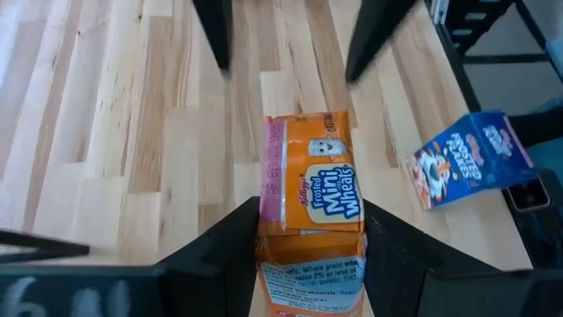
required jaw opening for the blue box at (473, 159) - 7.5 centimeters
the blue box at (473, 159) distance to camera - 28.1 centimeters
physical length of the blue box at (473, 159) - 12.8 centimeters
